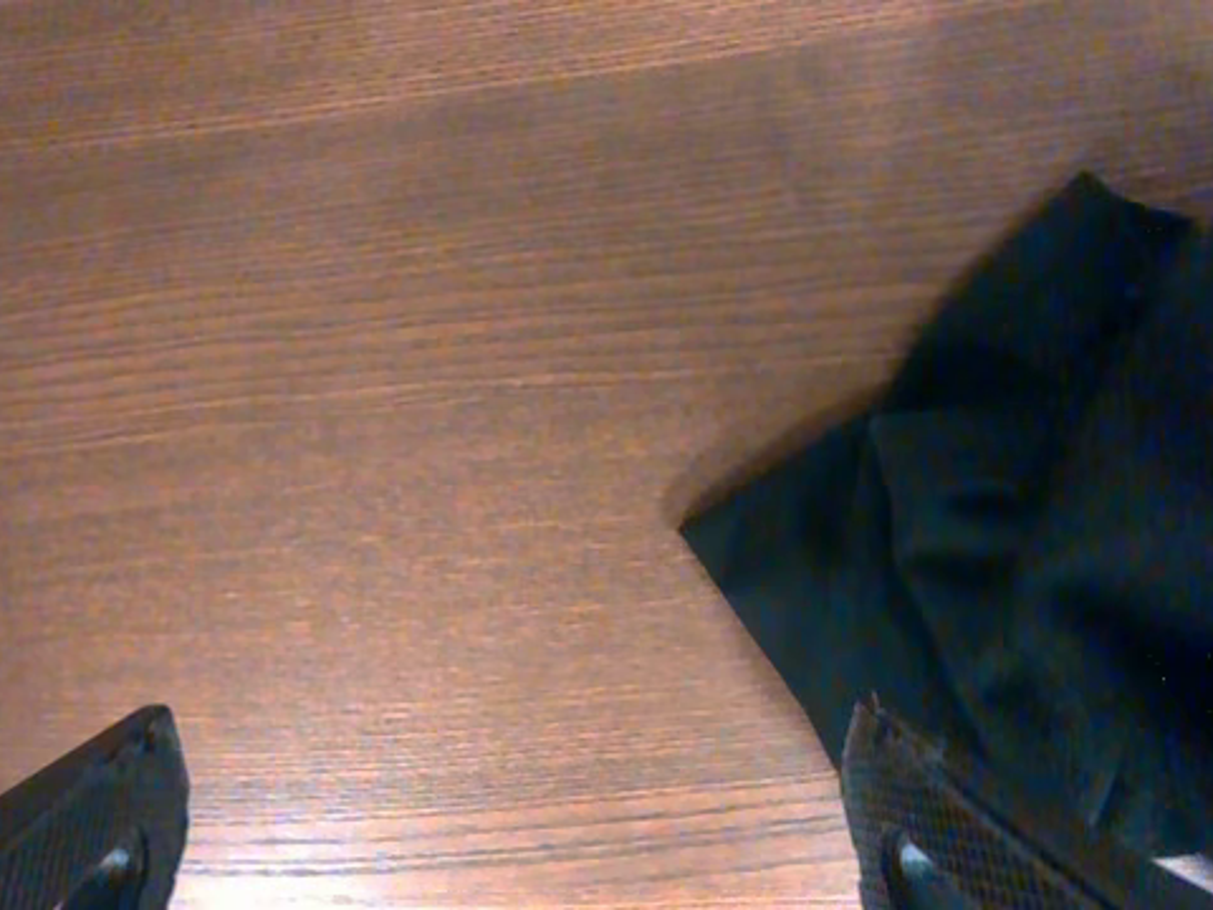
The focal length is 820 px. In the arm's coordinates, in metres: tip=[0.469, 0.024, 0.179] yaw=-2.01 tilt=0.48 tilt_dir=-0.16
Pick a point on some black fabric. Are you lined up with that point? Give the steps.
Black fabric: pixel (1027, 559)
Where the gripper would land: (593, 559)
Offset right in the image ≈ 0.141 m
Offset up in the image ≈ 0.003 m
Image right, in the arm's axes = (cos(yaw), sin(yaw)) = (cos(-2.01), sin(-2.01)) = (-0.425, -0.905)
Image up, in the arm's axes = (-sin(yaw), cos(yaw)) = (0.905, -0.425)
Move = offset right × image right + offset up × image up = 0.141 × (-0.425, -0.905) + 0.003 × (0.905, -0.425) = (-0.057, -0.129) m
Target = tip + move = (0.469, 0.024) + (-0.057, -0.129) = (0.412, -0.105) m
Length of the move = √((-0.057)² + (-0.129)²) = 0.141 m
Lined up (within 0.02 m)? 0.141 ≥ 0.02, so no
